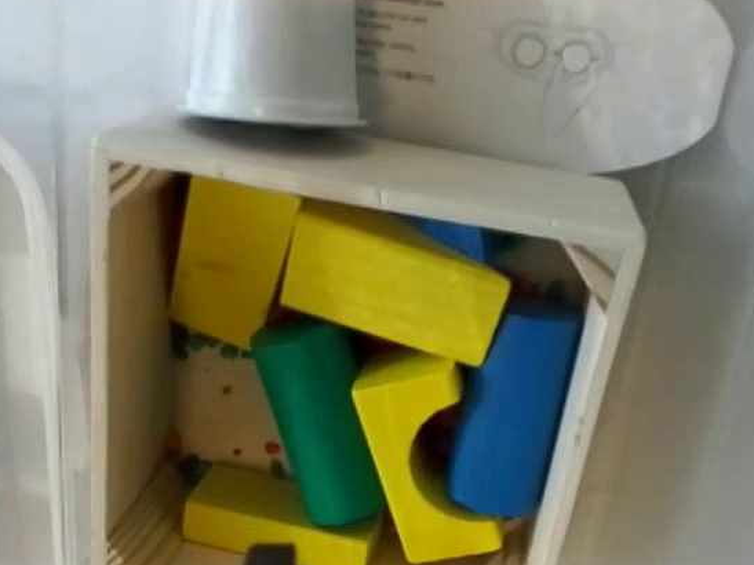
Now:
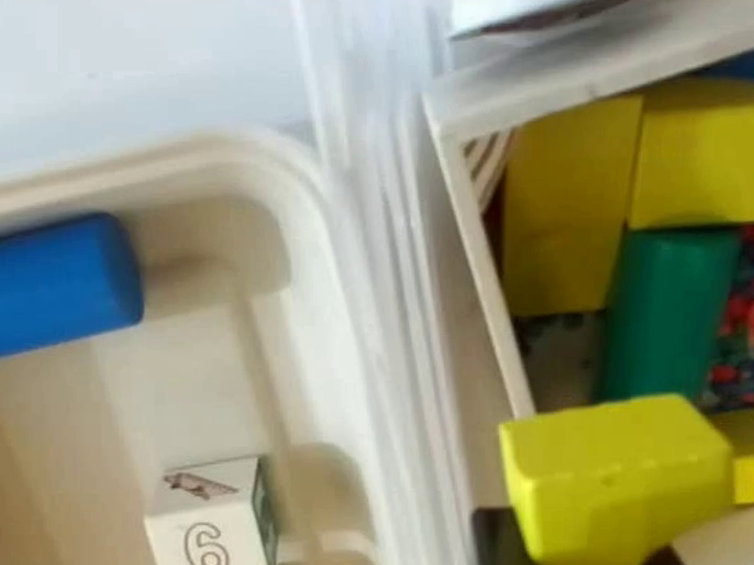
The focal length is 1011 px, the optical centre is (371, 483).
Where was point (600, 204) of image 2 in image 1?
[261, 276]
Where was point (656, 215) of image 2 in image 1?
[300, 301]
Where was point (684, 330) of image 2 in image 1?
[304, 401]
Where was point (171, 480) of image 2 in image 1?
out of view
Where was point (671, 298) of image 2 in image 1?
[297, 372]
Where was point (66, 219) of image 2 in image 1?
out of view
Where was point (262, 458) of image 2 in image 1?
out of view
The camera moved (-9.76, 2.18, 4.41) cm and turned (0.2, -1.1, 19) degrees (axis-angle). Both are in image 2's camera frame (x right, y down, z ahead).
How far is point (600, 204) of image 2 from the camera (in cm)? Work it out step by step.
Same point in image 1: (261, 276)
Lens distortion: small
Corrected for the turn = (261, 276) rotated by (-0.2, 1.1, -19) degrees = (220, 324)
Shift in x = 220 - 600 = -380 px
Pixels from centre = 220 - 371 = -151 px
Depth = (focal length * move right - pixels from centre * move ahead) / shift = (1011 * (-9.76) - (-151) * 4.41) / (-380) = (-9867.36 - (-665.91)) / (-380) = -9201.45 / (-380) = 24.2 cm
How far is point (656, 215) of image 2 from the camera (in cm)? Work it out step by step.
Same point in image 1: (300, 301)
Lens distortion: small
Corrected for the turn = (300, 301) rotated by (-0.2, 1.1, -19) degrees = (265, 335)
Shift in x = 265 - 656 = -391 px
Pixels from centre = 265 - 371 = -106 px
Depth = (focal length * move right - pixels from centre * move ahead) / shift = (1011 * (-9.76) - (-106) * 4.41) / (-391) = (-9867.36 - (-467.46)) / (-391) = -9399.9 / (-391) = 24.0 cm
